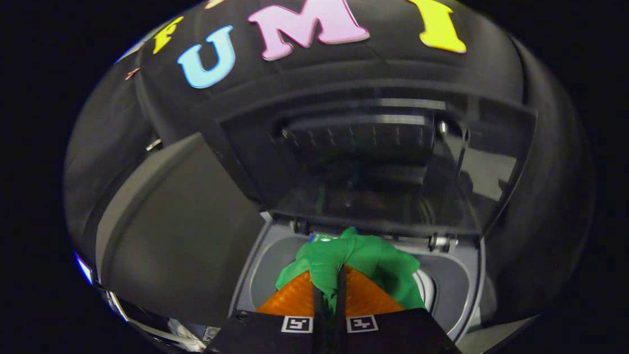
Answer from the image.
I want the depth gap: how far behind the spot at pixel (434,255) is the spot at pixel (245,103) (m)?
About 0.436 metres.

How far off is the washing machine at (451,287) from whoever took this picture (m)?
About 0.171 metres.

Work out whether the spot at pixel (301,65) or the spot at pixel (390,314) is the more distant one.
The spot at pixel (301,65).

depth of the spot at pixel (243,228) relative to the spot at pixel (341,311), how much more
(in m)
About 0.246 metres.

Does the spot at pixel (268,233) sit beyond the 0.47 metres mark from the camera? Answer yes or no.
No.

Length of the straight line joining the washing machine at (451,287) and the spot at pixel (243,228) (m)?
About 0.386 metres.

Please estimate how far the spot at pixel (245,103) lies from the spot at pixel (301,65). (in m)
About 0.276 metres.

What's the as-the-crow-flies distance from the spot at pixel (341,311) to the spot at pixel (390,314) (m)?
About 0.027 metres.

